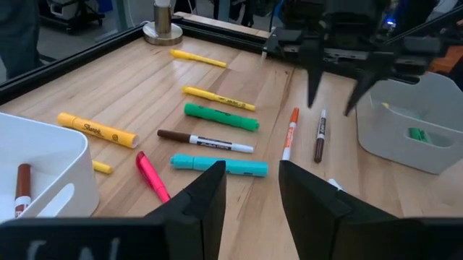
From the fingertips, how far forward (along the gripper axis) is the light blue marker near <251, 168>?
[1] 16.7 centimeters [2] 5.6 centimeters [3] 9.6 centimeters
[1] 16.7 centimeters

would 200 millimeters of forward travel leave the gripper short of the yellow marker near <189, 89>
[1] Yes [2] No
[1] Yes

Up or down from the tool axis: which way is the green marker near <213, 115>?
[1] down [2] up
[1] down

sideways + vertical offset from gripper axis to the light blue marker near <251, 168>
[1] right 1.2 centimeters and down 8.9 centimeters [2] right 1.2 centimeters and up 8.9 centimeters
[1] right 1.2 centimeters and down 8.9 centimeters

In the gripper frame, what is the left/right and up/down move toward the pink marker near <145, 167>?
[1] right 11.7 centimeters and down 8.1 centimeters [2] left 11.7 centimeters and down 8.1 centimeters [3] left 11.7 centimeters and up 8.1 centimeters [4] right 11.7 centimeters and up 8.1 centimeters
[2] left 11.7 centimeters and down 8.1 centimeters

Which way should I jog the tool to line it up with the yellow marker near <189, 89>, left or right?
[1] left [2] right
[1] left

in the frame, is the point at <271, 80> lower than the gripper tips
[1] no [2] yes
[1] no

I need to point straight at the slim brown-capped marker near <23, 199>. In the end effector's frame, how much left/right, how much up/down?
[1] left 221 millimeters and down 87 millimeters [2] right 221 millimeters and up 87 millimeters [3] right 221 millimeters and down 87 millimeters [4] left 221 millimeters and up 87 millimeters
[1] left 221 millimeters and down 87 millimeters

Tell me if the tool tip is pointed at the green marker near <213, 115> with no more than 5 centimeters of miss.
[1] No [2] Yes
[1] No

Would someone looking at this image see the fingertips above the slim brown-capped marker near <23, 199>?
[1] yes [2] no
[1] yes

